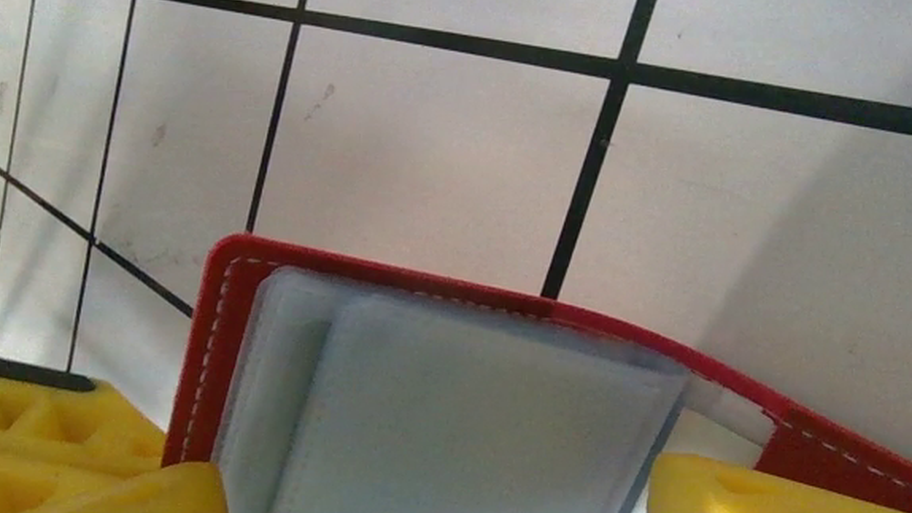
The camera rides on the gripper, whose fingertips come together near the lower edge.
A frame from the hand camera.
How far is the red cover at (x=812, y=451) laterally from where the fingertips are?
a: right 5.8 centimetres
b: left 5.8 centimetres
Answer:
a
